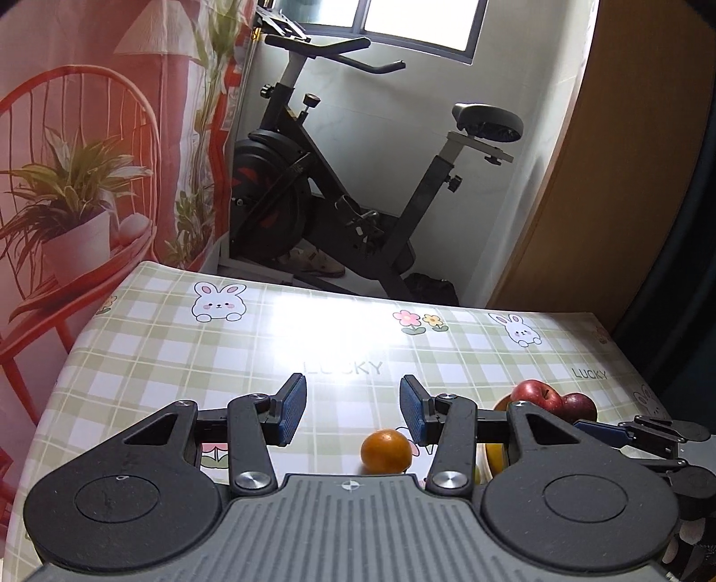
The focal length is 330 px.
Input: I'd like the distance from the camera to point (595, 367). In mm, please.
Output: 447 mm
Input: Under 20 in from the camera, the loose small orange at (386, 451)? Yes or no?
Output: yes
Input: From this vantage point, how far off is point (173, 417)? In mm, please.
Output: 83 mm
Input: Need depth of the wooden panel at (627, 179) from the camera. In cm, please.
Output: 44.9 cm
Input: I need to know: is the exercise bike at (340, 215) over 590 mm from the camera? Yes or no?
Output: yes
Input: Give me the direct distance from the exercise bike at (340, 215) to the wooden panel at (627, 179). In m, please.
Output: 0.697 m
